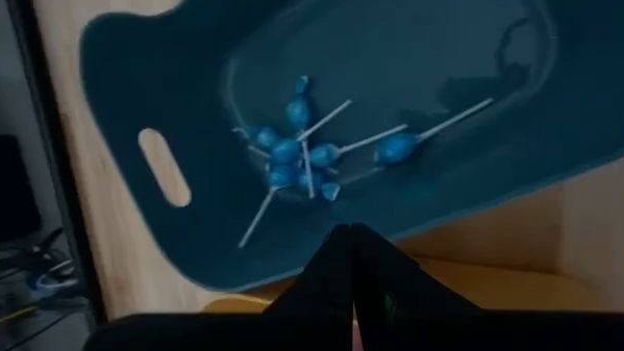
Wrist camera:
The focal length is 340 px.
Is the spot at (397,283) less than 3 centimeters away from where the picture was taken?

No

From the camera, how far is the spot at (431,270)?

24.3 centimeters

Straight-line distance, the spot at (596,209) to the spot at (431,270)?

11.0 centimeters

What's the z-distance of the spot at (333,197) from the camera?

27.0 centimeters

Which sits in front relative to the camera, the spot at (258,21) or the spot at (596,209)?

The spot at (596,209)

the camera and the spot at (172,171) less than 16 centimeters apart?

No

